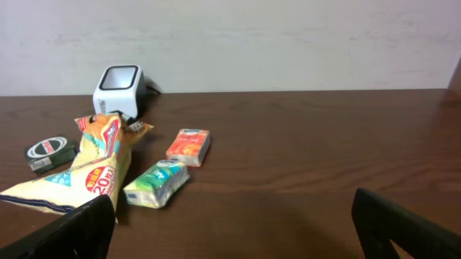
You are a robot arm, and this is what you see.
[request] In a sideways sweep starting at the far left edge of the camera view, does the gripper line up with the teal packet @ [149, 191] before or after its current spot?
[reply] Before.
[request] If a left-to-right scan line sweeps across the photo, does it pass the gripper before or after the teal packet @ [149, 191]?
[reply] After.
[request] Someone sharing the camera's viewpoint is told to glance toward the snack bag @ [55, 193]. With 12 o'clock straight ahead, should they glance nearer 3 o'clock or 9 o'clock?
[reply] 9 o'clock.
